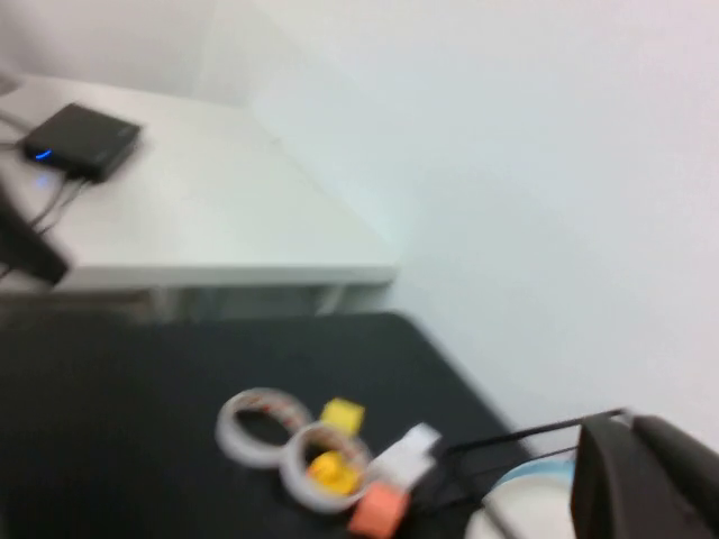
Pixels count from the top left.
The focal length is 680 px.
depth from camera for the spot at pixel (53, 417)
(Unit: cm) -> The estimated depth of the spot at pixel (53, 417) from the camera is 64.2cm.
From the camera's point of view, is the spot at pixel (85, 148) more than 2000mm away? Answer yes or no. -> no
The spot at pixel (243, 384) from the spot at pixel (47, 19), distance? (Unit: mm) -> The real-world distance between the spot at pixel (243, 384) and the spot at pixel (47, 19) is approximately 870mm.
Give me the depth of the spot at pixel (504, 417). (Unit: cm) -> Measured from the camera, the spot at pixel (504, 417) is 93.6cm away.
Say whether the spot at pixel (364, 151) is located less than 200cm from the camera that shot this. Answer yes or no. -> yes
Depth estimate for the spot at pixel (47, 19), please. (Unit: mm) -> The spot at pixel (47, 19) appears at a camera distance of 1234mm.
